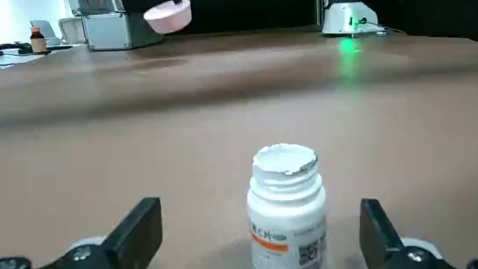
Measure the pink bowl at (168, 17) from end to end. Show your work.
Real span ≈ 8.9 cm
Endpoints: (149, 25), (190, 8)
Span in pixels = √((190 - 149)² + (25 - 8)²) = 44 px
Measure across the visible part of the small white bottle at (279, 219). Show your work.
Real span ≈ 3.1 cm
Endpoints: (249, 219), (325, 219)
Span in pixels = 325 - 249 = 76 px
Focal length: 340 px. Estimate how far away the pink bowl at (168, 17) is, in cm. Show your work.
Distance from the camera = focal length × real span / span in pixels = 340 × 8.9 / 44 = 68.8 cm
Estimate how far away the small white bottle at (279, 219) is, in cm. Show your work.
Distance from the camera = focal length × real span / span in pixels = 340 × 3.1 / 76 = 13.9 cm
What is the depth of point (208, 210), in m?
0.202
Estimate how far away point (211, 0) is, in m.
1.717
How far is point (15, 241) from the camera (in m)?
0.184
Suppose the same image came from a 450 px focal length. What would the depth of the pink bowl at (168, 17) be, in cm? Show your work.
Distance from the camera = focal length × real span / span in pixels = 450 × 8.9 / 44 = 91.0 cm
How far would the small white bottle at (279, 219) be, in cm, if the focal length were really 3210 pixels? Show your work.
Distance from the camera = focal length × real span / span in pixels = 3210 × 3.1 / 76 = 130.9 cm
